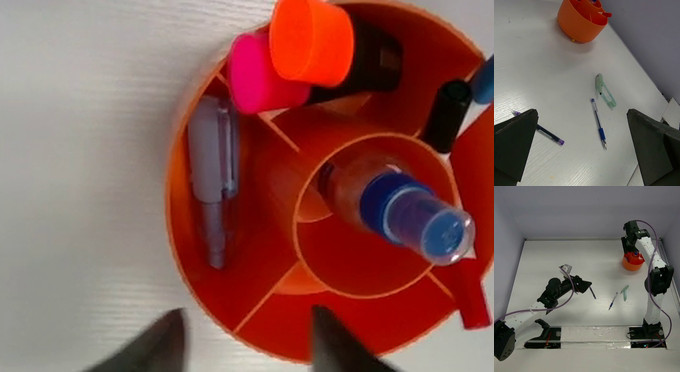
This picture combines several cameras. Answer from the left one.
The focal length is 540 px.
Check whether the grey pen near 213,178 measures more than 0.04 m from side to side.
No
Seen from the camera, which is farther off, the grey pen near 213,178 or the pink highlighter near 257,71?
grey pen
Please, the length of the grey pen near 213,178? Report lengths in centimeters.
8.1
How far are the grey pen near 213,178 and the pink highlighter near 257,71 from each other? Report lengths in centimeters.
7.6
